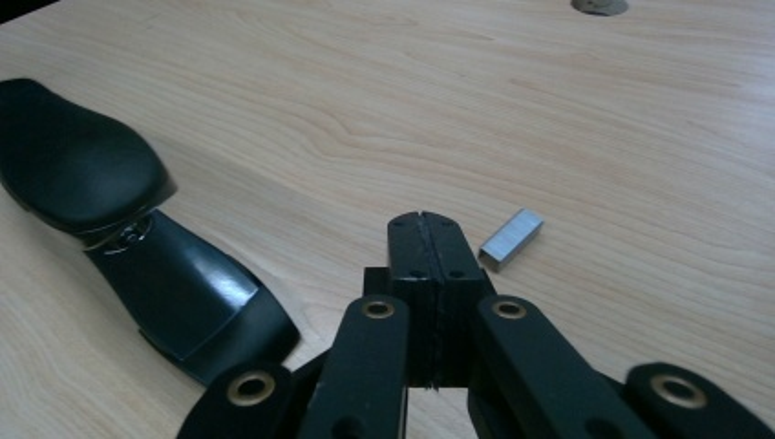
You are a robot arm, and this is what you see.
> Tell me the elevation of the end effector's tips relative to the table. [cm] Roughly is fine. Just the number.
7
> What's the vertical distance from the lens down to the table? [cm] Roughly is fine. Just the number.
17
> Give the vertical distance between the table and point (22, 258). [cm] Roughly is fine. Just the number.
0
